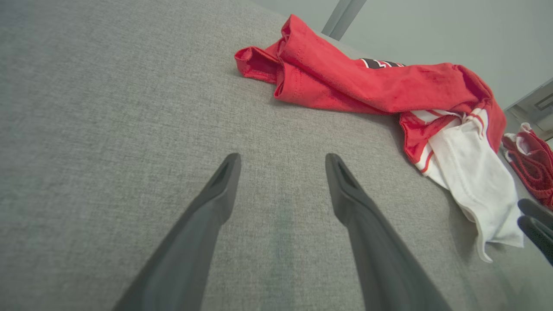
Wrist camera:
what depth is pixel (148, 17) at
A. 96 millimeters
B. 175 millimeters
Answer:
B
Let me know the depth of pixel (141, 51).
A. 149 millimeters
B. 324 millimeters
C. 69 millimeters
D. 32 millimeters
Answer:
A
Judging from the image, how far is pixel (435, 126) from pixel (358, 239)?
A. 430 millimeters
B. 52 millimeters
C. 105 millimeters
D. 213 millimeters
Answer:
D
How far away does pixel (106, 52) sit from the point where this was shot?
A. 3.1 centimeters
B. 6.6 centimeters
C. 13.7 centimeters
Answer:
C
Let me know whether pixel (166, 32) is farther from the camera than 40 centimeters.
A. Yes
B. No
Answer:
B
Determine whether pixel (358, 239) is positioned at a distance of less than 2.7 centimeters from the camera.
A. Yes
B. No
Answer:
B
